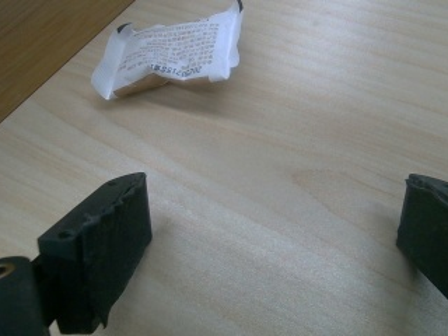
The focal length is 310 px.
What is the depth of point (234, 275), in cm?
9.8
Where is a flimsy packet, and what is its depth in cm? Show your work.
Pixel: (172, 49)
Endpoints: (97, 67), (238, 38)
Size in the image = sqrt((238 - 97)**2 + (67 - 38)**2) = 144 px
Real size ~ 5.9 cm
Depth = focal length * real size / size in the image = 310 * 5.9 / 144 = 12.7 cm
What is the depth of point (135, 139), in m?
0.122
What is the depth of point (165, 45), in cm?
12.6
